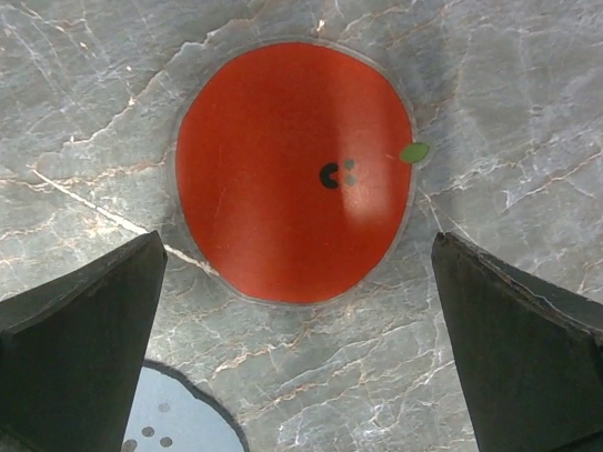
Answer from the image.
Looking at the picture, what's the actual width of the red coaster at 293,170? That'd be about 8.1 cm.
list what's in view red tomato-like coaster, part of a pale blue-grey flat item with a dark edge, two dark gripper fingers, grey marbled surface
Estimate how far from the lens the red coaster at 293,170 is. Roughly 15.6 cm from the viewpoint.
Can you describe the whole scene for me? A flat red coaster with a small smiley face and a green leaf lies on a grey marbled surface. Two dark gripper fingers come in from the left and right edges. Part of a pale blue-grey item with a dark border and small dark spots shows at the bottom left.
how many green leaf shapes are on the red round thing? There is one green leaf shape on it.
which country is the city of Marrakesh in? Marrakesh is in Morocco.
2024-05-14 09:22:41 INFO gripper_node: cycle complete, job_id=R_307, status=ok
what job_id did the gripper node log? The logged job_id is R_307.
